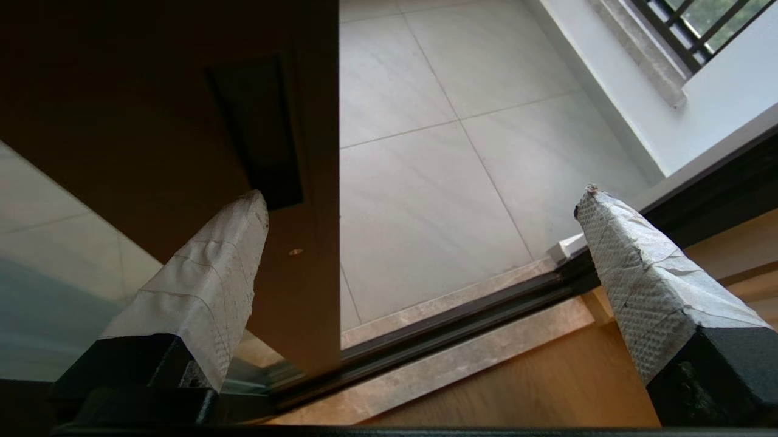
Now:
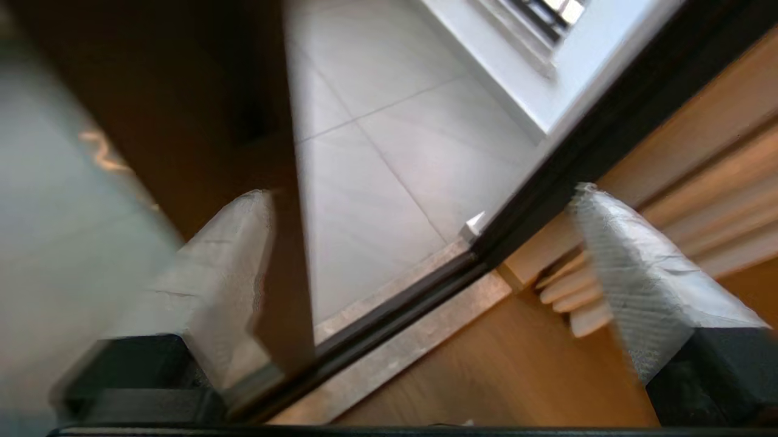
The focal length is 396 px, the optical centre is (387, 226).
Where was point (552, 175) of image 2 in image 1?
[677, 211]
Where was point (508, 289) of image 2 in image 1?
[590, 318]
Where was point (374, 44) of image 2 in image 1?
[489, 47]
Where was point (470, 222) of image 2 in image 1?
[563, 242]
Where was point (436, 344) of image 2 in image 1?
[507, 358]
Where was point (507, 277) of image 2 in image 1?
[592, 307]
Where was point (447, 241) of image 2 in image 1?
[534, 257]
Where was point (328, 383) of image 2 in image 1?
[396, 370]
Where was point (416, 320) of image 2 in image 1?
[490, 329]
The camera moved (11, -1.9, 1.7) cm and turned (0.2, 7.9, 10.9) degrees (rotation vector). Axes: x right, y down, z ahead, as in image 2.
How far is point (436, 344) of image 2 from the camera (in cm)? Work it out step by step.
Same point in image 1: (507, 358)
Lens distortion: small
Without the rotation = (507, 358) rotated by (-0.2, -7.9, -10.9) degrees = (472, 336)
Shift in x = 472 - 436 = 36 px
Pixels from centre = 472 - 387 = 85 px
Depth = (focal length * move right - pixels from centre * move ahead) / shift = (396 * 11 - 85 * 1.7) / 36 = (4356 - 144.5) / 36 = 4211.5 / 36 = 117.0 cm
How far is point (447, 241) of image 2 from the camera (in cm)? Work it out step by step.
Same point in image 1: (534, 257)
Lens distortion: small
Without the rotation = (534, 257) rotated by (-0.2, -7.9, -10.9) degrees = (478, 235)
Shift in x = 478 - 447 = 31 px
Pixels from centre = 478 - 387 = 91 px
Depth = (focal length * move right - pixels from centre * move ahead) / shift = (396 * 11 - 91 * 1.7) / 31 = (4356 - 154.7) / 31 = 4201.3 / 31 = 135.5 cm
